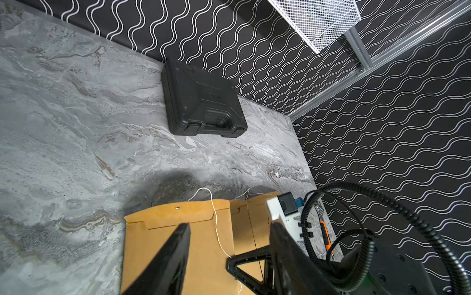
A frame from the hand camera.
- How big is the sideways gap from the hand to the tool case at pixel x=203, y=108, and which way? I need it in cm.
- 7.1 centimetres left.
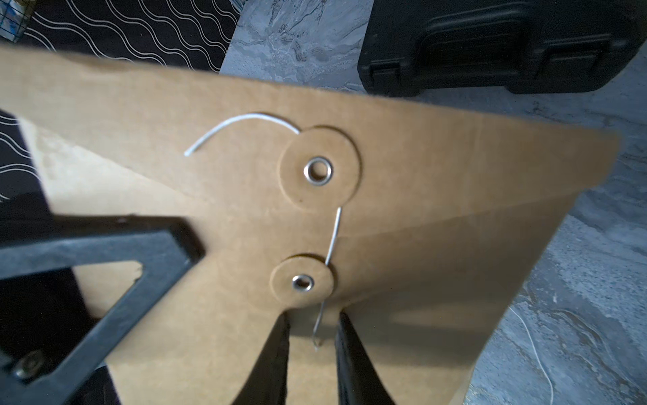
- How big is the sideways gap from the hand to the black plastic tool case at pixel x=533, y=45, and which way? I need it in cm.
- 19.1 centimetres right.
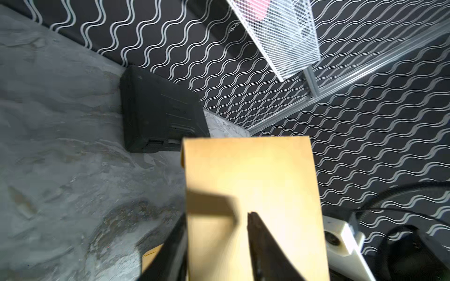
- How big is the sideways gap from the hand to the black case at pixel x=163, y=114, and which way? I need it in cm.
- 13.5 centimetres left.
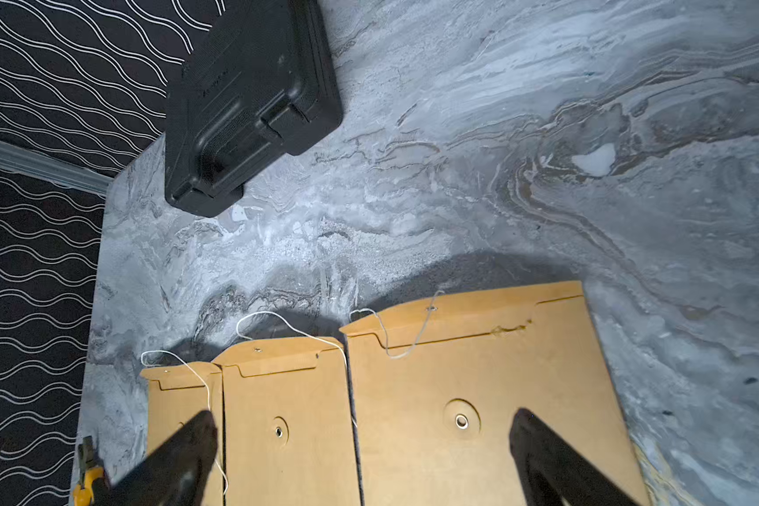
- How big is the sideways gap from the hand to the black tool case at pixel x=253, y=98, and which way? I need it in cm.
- 10.9 centimetres left.
